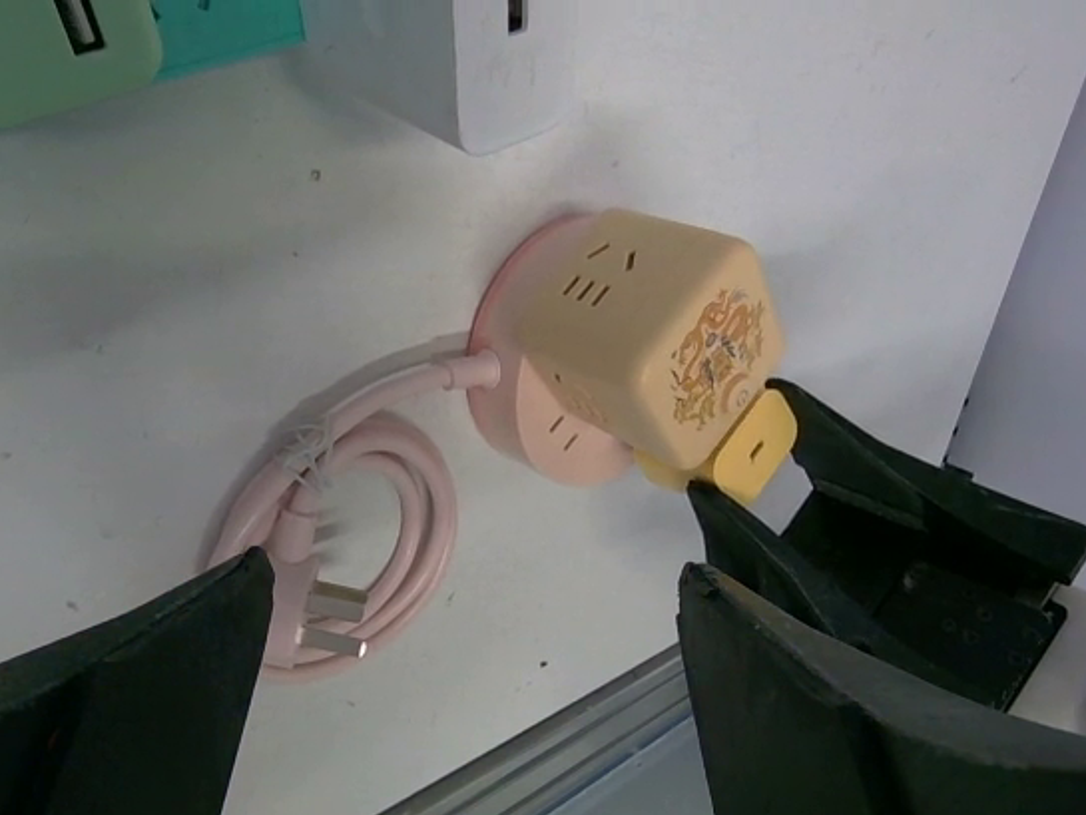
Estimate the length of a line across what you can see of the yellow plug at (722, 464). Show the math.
Real size: about 5.1 cm
Edge pixels: (669, 489), (795, 430)
Size in the image = sqrt((795 - 669)^2 + (489 - 430)^2) = 139 px
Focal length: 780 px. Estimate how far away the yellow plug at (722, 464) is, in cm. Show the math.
Depth = focal length * real size / size in the image = 780 * 5.1 / 139 = 28.6 cm
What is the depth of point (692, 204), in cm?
33.0
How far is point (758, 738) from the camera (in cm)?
10.4
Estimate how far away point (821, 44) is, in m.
0.342
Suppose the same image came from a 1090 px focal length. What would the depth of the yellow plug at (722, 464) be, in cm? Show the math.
Depth = focal length * real size / size in the image = 1090 * 5.1 / 139 = 40.0 cm
